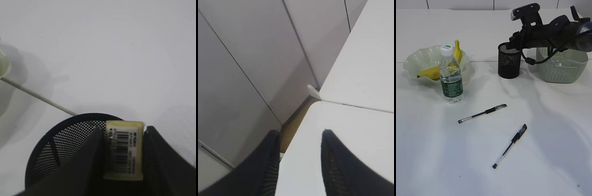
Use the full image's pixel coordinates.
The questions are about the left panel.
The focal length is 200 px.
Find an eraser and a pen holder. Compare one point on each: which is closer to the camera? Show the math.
Eraser: pixel (123, 150), depth: about 10.8 cm
Pen holder: pixel (59, 143), depth: about 15.8 cm
Depths: 10.8 < 15.8
Closer to the camera: eraser
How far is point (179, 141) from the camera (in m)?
0.266
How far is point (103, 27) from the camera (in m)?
0.430
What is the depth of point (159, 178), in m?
0.079
